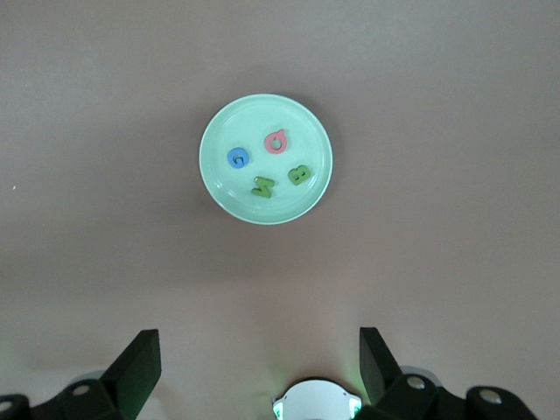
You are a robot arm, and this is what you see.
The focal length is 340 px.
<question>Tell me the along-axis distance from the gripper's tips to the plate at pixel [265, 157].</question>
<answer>37.3 centimetres.</answer>
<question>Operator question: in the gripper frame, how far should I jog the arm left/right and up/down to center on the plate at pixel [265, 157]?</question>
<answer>Left 1.1 centimetres and up 10.0 centimetres.</answer>
